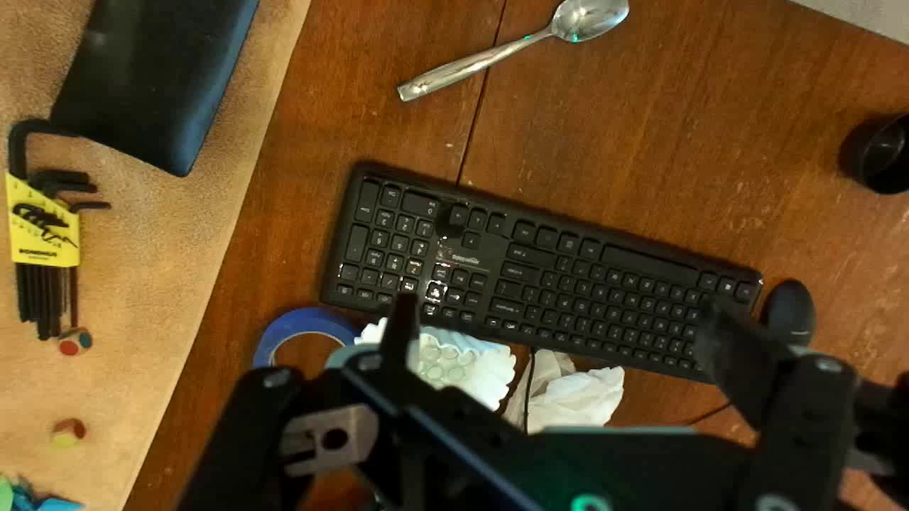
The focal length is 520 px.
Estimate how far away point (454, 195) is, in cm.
48.1
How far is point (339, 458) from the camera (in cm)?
11.6
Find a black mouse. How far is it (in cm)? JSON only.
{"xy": [790, 318], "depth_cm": 57.3}
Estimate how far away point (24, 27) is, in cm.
39.0
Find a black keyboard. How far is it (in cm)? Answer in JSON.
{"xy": [522, 275], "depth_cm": 51.3}
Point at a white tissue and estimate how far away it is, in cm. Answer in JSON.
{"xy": [576, 398], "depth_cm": 57.4}
